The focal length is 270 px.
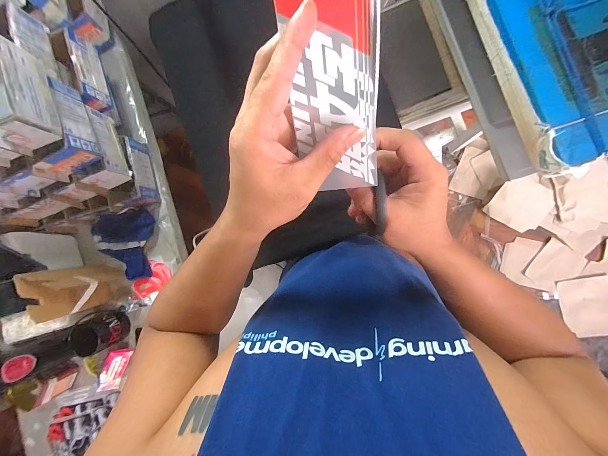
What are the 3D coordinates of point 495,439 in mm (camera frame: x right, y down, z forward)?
(114, 127, 161)

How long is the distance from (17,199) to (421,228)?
2.603 feet

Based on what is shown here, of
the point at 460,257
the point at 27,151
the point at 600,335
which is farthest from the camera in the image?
the point at 600,335

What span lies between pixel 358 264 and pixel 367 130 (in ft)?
0.844

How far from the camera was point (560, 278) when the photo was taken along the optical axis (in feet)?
4.240

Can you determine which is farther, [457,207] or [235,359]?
[457,207]

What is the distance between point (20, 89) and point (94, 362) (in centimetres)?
67.3

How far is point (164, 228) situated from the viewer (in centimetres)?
71.2

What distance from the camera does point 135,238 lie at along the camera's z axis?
69.0cm

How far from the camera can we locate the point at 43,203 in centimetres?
61.4

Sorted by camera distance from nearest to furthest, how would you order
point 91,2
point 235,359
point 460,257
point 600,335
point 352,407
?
point 352,407
point 235,359
point 460,257
point 91,2
point 600,335

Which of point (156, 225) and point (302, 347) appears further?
point (156, 225)

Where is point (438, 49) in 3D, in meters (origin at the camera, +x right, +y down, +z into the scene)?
(0.293, -0.390, 0.588)

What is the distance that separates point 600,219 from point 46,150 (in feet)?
6.612

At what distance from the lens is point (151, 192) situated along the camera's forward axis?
68.3cm

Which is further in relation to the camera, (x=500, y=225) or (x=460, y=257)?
(x=500, y=225)

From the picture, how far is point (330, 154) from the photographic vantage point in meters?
0.189

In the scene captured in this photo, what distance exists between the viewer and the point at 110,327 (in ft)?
2.217

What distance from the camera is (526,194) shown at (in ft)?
4.147

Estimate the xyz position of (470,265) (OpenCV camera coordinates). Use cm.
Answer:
(16.5, 3.7, 26.6)

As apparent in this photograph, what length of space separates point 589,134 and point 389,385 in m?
0.415

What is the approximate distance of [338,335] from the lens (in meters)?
0.254

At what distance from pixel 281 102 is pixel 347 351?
0.208 meters
